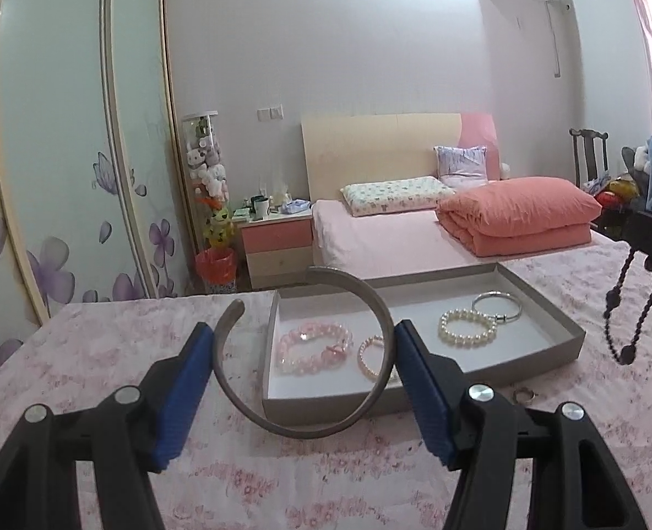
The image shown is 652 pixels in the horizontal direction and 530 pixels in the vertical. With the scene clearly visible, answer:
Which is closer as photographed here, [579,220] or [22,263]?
[22,263]

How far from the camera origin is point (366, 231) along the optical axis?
1.663 m

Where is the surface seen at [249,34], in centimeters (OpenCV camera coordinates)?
(-50.9, -157.3, 188.9)

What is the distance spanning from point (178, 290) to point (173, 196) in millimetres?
620

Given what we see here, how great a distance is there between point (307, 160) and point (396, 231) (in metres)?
0.910

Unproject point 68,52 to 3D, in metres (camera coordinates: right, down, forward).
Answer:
(-0.998, -0.818, 0.826)

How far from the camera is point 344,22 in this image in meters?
1.924

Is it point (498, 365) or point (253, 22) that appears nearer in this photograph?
point (498, 365)

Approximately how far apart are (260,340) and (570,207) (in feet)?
4.664

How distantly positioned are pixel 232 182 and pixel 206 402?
2.148m

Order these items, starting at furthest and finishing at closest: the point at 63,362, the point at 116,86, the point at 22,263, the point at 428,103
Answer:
the point at 428,103
the point at 116,86
the point at 22,263
the point at 63,362

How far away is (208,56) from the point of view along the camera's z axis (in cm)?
190.9

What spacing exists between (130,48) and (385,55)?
167.8 cm

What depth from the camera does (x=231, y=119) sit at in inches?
82.52

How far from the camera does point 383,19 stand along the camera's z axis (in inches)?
76.04

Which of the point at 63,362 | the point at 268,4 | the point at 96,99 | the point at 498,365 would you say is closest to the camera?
the point at 498,365

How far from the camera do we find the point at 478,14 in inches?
76.42

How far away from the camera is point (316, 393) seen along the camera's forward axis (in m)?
0.304

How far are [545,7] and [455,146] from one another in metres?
1.852

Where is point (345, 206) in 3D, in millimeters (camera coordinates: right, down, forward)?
(125, -365, 2112)

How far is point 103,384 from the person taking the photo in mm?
311

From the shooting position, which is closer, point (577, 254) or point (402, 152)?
point (577, 254)

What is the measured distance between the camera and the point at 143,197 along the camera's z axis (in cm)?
157.0
